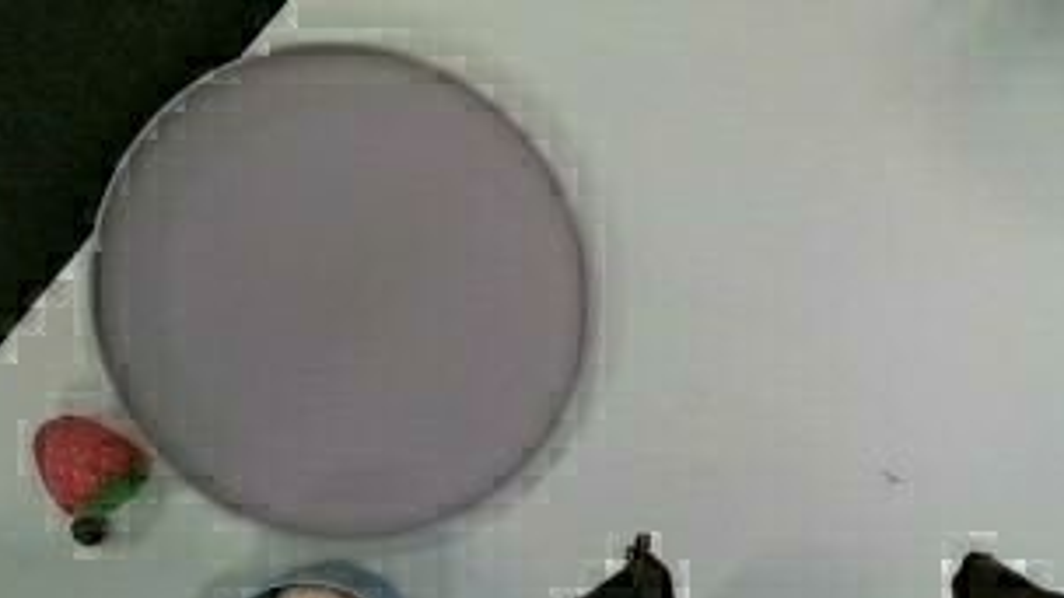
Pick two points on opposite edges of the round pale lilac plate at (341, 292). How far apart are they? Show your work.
Actual span ≈ 21.5 cm
Edges: (96, 292), (586, 292)
Apparent span = 586 - 96 = 490 px
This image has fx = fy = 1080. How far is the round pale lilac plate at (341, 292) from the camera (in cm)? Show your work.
Distance from the camera = focal length * actual span / apparent span = 1080 * 21.5 / 490 = 47.4 cm
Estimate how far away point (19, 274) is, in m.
1.146
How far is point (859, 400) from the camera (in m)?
0.505
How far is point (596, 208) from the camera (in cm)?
50.7
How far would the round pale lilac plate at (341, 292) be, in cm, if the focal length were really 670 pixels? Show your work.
Distance from the camera = focal length * actual span / apparent span = 670 * 21.5 / 490 = 29.4 cm
